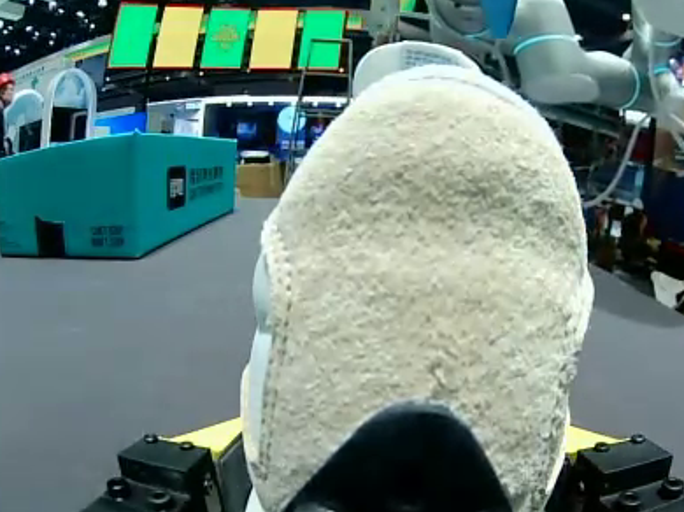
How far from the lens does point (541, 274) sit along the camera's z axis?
6.8 centimetres

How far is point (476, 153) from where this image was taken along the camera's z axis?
7.2 cm

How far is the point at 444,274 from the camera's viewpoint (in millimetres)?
69

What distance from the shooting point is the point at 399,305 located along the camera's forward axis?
0.225 feet

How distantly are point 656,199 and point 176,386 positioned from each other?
14.956 ft

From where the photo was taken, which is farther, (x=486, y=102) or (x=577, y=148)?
(x=577, y=148)

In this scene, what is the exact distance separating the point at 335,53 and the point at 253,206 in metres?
3.336

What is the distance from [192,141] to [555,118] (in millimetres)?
2418

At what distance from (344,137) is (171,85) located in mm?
6749

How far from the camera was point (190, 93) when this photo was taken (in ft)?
17.946

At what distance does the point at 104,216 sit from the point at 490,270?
1.418ft

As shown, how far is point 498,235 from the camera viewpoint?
7.0 centimetres

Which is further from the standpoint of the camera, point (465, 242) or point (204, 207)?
point (204, 207)

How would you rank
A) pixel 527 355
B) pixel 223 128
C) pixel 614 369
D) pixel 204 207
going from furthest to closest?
pixel 223 128 → pixel 204 207 → pixel 614 369 → pixel 527 355

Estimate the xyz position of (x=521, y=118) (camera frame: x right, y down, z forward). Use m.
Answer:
(0.040, -0.033, 0.075)

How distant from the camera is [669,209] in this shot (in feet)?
9.095

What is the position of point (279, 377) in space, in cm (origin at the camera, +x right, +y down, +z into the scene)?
(-1.3, 2.4, 7.0)

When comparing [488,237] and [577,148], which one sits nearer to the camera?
[488,237]

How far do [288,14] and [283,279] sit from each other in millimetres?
6635

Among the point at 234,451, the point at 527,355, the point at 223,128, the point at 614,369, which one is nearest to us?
the point at 527,355

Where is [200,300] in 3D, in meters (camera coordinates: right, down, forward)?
(-0.114, 0.033, 0.280)

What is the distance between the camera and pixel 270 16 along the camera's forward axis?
522.7cm

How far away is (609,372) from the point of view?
0.183m
